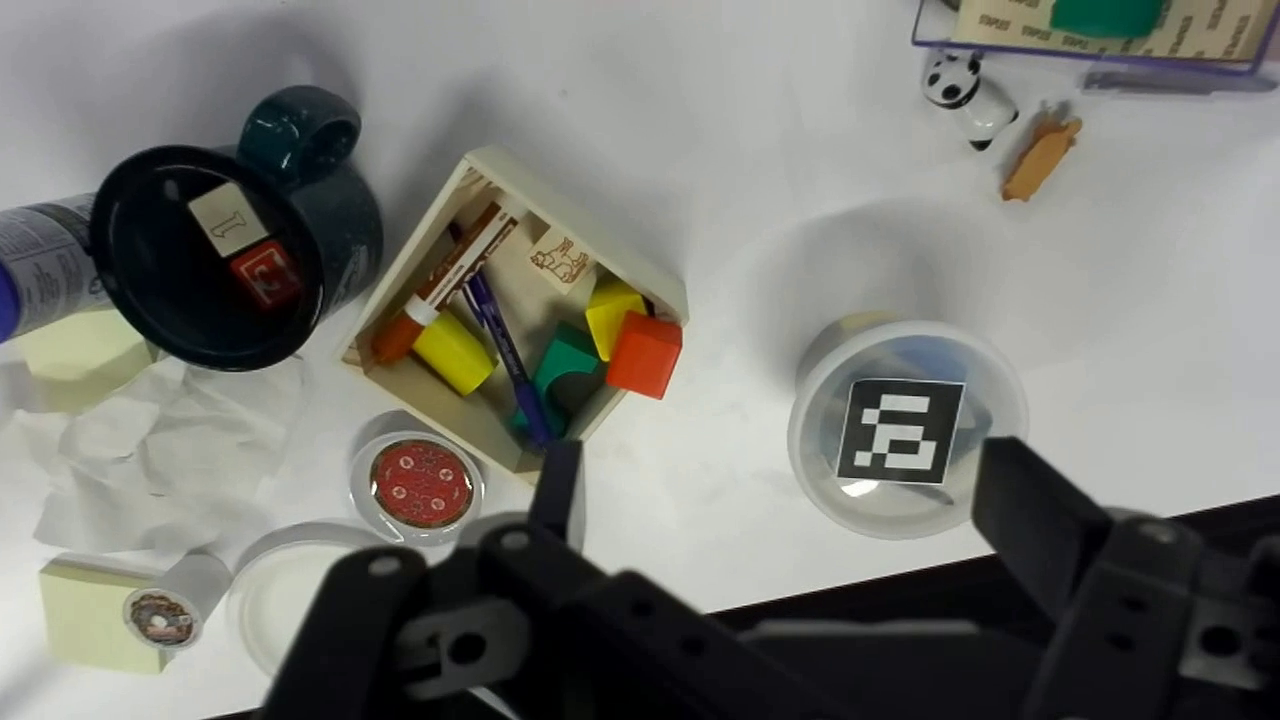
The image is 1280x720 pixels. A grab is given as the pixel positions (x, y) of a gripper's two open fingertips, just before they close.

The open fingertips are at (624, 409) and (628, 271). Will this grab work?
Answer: No

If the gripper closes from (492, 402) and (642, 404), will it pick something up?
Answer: No

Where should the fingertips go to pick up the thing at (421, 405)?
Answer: [[539, 249], [616, 193]]

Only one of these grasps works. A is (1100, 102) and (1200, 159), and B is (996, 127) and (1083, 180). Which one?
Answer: B

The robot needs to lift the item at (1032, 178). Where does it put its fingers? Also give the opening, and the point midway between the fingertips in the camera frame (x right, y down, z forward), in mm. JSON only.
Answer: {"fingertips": [[1011, 135], [1063, 177]], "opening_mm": 39, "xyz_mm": [208, -112, 389]}

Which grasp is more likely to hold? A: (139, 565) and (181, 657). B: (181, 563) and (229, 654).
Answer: A

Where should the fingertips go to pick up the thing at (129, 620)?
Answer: [[114, 564], [183, 656]]

